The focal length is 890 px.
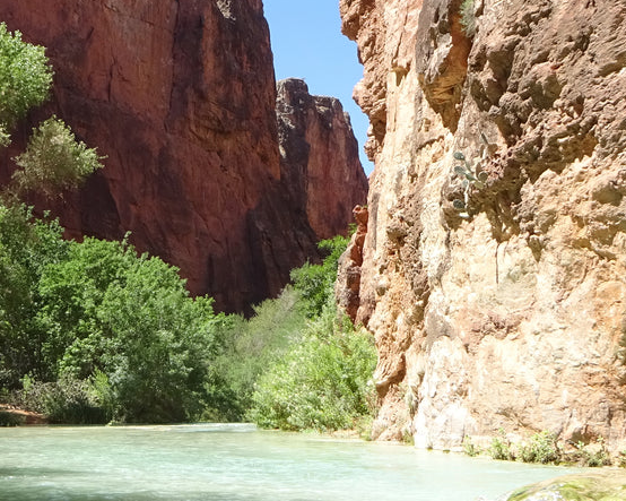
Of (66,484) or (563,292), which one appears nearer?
(66,484)

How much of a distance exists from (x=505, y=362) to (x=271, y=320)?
26266 mm

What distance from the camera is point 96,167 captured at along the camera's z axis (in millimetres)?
39886

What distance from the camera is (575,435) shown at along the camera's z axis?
9.70m

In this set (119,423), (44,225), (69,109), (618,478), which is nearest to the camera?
(618,478)

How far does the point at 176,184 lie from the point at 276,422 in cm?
2962

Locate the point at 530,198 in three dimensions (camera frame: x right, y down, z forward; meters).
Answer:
(2.56, -0.63, 10.95)

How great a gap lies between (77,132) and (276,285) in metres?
15.8

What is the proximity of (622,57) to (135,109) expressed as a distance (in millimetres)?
39713

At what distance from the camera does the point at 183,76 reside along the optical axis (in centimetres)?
4981

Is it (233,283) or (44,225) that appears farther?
(233,283)

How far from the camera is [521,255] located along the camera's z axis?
11.3 meters

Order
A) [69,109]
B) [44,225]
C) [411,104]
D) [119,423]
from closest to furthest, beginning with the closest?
[411,104], [119,423], [44,225], [69,109]

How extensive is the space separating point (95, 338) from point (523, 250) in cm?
1807

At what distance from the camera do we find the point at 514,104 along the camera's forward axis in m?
11.1

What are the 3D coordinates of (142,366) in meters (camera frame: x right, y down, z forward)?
(-5.09, 3.48, 26.48)

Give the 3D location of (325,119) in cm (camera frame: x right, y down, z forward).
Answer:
(93, -999, 6807)

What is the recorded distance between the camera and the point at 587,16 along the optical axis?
993cm

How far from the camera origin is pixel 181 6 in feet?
164

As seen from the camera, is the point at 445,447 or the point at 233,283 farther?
the point at 233,283

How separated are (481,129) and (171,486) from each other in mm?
6582

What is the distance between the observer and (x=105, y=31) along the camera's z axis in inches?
1774

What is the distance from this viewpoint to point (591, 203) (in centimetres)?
985
